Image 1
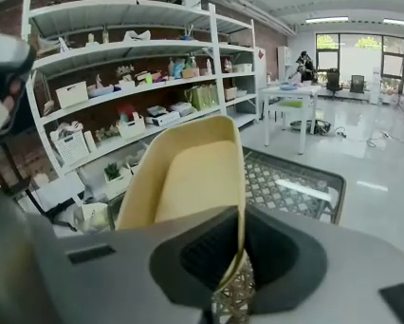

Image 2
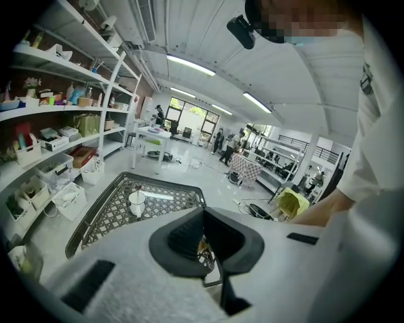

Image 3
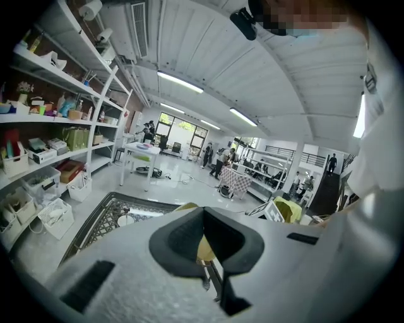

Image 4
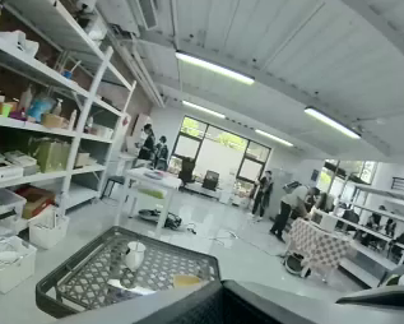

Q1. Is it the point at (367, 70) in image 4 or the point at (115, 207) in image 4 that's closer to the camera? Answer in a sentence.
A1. It's the point at (367, 70) in image 4.

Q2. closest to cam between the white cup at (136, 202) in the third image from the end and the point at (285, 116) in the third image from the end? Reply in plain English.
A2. Closer: the white cup at (136, 202) in the third image from the end

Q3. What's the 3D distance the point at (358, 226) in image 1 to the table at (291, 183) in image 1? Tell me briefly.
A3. Close to 97 centimeters.

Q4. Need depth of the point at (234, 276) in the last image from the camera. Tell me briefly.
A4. 203 centimeters.

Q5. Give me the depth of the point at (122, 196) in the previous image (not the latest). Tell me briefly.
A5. 52 centimeters or so.

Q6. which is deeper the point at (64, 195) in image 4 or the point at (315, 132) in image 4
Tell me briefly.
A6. Probably the point at (315, 132) in image 4.

